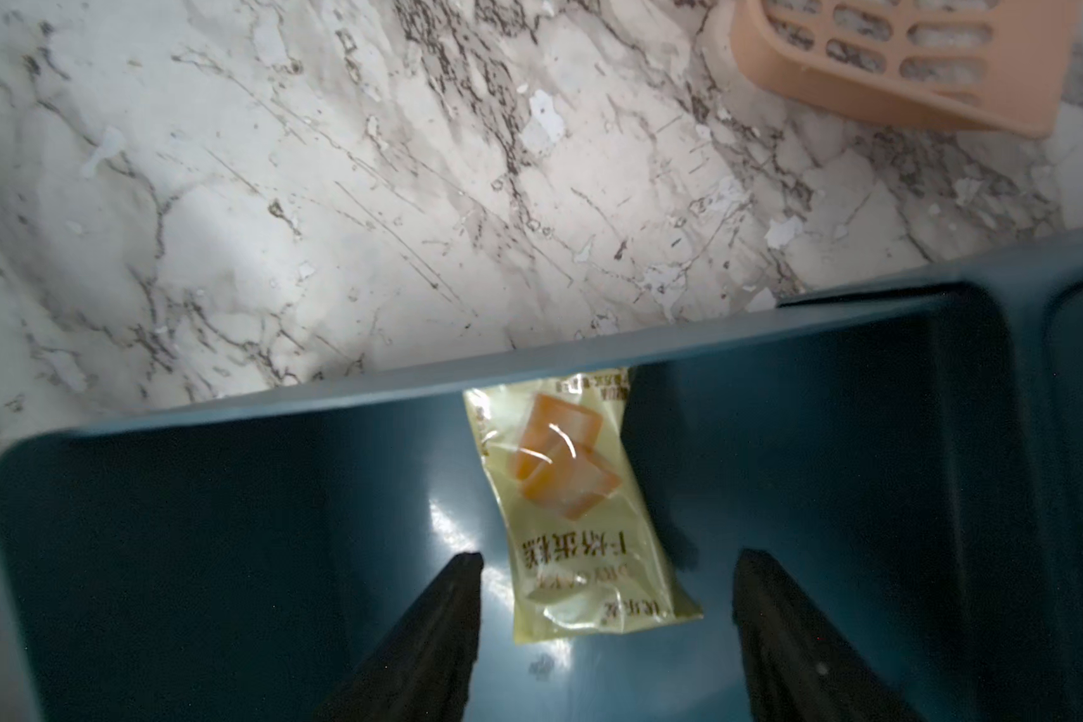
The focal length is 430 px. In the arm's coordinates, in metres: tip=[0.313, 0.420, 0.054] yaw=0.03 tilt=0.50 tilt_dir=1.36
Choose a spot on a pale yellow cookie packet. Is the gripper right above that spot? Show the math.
Pale yellow cookie packet: at (567, 489)
Spot straight below the gripper: (595, 554)
Error right in the image: about -0.007 m
Error up in the image: about 0.016 m
Image right, in the arm's axes = (cos(yaw), sin(yaw)) = (cos(0.03), sin(0.03)) = (1.000, 0.030)
Image up, in the arm's axes = (-sin(yaw), cos(yaw)) = (-0.030, 1.000)
Move = error right * image right + error up * image up = -0.007 * (1.000, 0.030) + 0.016 * (-0.030, 1.000) = (-0.007, 0.016) m
Target = tip + move = (0.313, 0.420) + (-0.007, 0.016) = (0.306, 0.436) m
Length of the move = sqrt((-0.007)^2 + 0.016^2) = 0.017 m
Lined up (within 0.02 m)? 0.017 < 0.02, so yes
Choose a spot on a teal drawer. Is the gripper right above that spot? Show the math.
Teal drawer: at (184, 522)
Spot straight below the gripper: (595, 554)
Error right in the image: about -0.081 m
Error up in the image: about 0.017 m
Image right, in the arm's axes = (cos(yaw), sin(yaw)) = (cos(0.03), sin(0.03)) = (1.000, 0.030)
Image up, in the arm's axes = (-sin(yaw), cos(yaw)) = (-0.030, 1.000)
Move = error right * image right + error up * image up = -0.081 * (1.000, 0.030) + 0.017 * (-0.030, 1.000) = (-0.082, 0.015) m
Target = tip + move = (0.313, 0.420) + (-0.082, 0.015) = (0.231, 0.435) m
Length of the move = sqrt((-0.082)^2 + 0.015^2) = 0.083 m
Lined up (within 0.02 m)? 0.083 >= 0.02, so no
